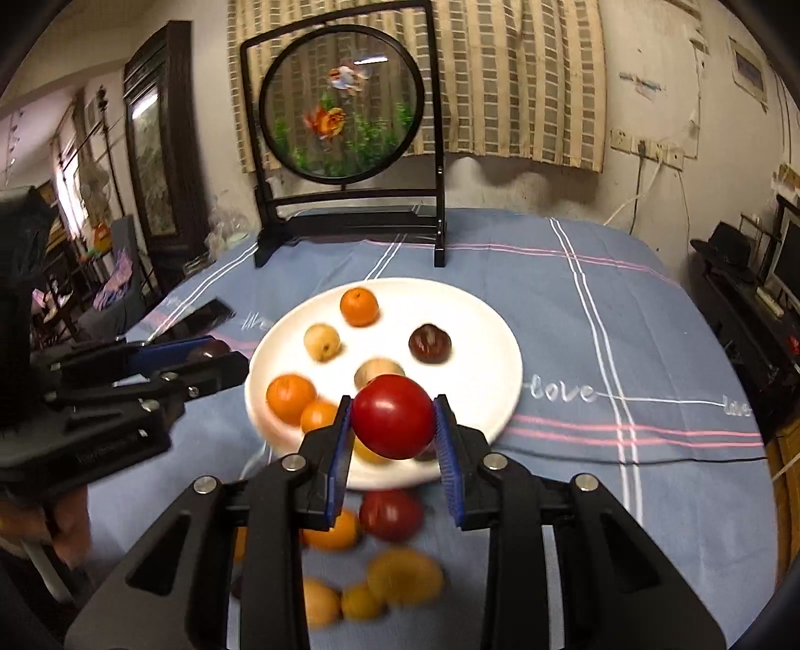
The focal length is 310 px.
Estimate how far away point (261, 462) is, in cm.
22.3
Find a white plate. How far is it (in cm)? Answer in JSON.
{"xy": [479, 380], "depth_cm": 27.1}
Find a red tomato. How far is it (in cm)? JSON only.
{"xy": [393, 416], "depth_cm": 10.0}
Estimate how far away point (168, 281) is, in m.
1.524
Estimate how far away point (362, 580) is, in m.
0.149
